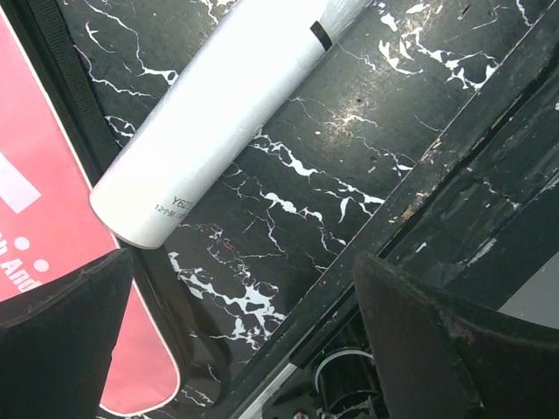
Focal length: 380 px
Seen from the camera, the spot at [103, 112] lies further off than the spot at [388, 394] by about 0.171 m.
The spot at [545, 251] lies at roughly 0.349 m from the camera.
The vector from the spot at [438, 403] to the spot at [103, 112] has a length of 0.293 m.
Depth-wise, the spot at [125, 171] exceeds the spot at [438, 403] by 0.154 m.
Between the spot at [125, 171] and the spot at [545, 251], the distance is 0.356 m.
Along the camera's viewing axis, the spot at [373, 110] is 0.302 m out.
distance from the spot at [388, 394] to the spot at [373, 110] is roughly 0.231 m
